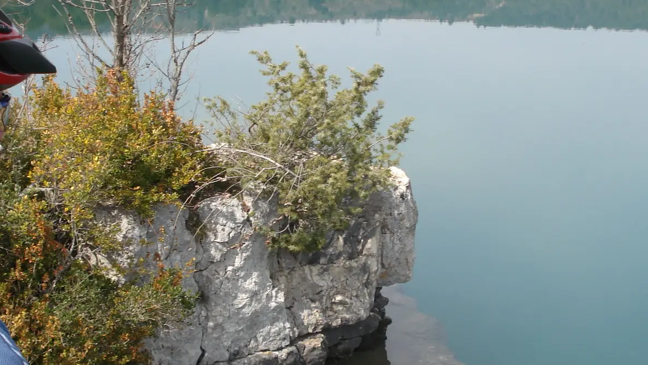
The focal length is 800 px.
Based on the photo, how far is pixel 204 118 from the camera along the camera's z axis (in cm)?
742

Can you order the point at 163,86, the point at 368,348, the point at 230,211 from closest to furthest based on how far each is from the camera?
the point at 230,211 < the point at 368,348 < the point at 163,86

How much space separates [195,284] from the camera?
6.27m

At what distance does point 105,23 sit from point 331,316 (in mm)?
11342

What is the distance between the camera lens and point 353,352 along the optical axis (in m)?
7.52

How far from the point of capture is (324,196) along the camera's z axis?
650cm

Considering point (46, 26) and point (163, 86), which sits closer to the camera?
point (163, 86)

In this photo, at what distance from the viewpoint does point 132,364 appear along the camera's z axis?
561 centimetres

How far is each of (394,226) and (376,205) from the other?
0.31 meters

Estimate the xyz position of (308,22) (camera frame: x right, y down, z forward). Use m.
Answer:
(-0.36, -3.67, 18.34)

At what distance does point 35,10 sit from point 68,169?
13.9 meters

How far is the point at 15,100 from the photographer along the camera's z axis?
6395 mm

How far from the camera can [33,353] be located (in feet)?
14.6

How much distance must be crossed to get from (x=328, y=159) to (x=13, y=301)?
293 centimetres

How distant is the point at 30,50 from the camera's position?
1473 millimetres

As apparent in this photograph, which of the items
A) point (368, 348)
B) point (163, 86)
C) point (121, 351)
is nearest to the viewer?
point (121, 351)

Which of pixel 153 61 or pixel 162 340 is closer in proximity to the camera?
pixel 162 340

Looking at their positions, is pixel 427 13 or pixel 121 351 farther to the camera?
pixel 427 13

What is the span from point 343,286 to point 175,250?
1.73 m

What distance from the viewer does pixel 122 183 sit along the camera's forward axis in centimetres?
558

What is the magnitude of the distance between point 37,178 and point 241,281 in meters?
1.91

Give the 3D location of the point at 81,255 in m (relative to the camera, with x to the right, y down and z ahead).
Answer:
(-1.58, 0.48, 5.26)

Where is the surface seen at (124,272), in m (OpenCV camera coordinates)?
(-1.35, 0.61, 5.48)
